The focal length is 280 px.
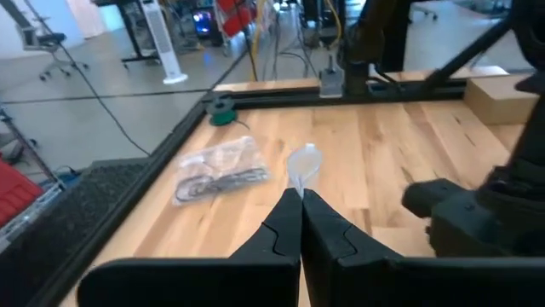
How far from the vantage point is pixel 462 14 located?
3.98m

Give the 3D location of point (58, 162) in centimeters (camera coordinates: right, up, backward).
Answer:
(-172.1, -5.1, -216.9)

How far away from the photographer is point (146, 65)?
428.0 centimetres

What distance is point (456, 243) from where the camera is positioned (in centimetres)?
20.1

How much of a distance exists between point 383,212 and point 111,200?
658 mm

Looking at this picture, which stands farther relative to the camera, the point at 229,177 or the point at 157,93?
the point at 157,93

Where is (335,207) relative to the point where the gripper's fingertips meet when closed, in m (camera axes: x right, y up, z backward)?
(0.075, -0.053, -0.274)

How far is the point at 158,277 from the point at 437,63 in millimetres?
3093

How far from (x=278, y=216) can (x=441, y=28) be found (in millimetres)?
4401

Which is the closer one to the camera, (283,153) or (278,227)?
(278,227)

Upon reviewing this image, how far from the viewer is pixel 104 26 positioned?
4.88 m

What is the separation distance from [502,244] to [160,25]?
367.7 centimetres

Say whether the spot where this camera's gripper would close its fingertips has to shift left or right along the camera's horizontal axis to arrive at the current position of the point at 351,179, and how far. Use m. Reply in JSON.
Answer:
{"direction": "right", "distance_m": 0.108}

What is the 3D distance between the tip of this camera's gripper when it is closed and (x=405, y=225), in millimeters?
289

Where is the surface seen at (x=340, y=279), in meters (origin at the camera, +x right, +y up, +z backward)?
(0.014, -0.026, -0.058)

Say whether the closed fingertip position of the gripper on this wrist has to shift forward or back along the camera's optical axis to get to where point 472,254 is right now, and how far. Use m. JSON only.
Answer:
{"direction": "forward", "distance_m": 0.084}

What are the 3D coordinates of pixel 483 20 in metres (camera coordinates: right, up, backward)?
(2.750, 1.792, -3.594)

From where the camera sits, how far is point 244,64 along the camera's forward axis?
364.4 centimetres

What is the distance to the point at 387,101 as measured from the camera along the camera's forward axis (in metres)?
0.61

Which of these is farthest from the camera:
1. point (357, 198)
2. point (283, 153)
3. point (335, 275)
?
point (283, 153)

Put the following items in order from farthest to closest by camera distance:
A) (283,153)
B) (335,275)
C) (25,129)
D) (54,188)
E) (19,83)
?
(19,83) → (25,129) → (54,188) → (283,153) → (335,275)

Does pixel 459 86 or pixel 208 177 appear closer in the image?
pixel 208 177

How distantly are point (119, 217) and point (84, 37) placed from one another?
5.81 meters

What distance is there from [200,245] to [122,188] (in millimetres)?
493

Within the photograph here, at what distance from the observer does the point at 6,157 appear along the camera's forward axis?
2.17 metres

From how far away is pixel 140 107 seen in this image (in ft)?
9.37

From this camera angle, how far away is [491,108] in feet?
1.57
